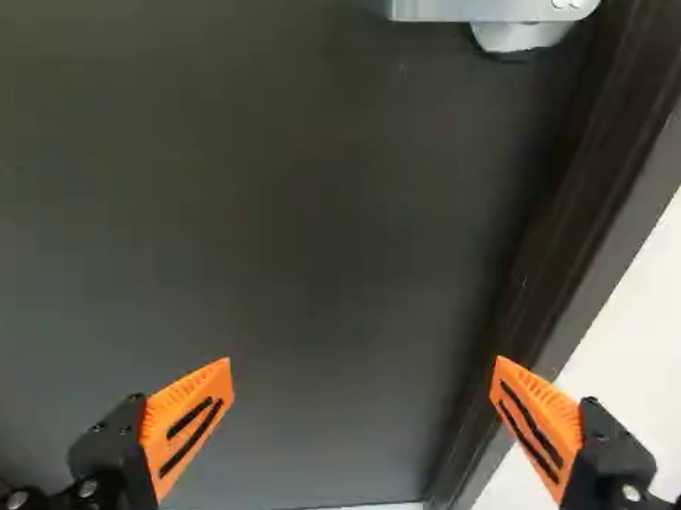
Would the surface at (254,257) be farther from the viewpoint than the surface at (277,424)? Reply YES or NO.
NO
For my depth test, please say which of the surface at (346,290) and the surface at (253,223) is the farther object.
The surface at (346,290)
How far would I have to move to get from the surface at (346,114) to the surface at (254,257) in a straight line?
17.4 cm
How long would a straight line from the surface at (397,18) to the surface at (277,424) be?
58.5 cm
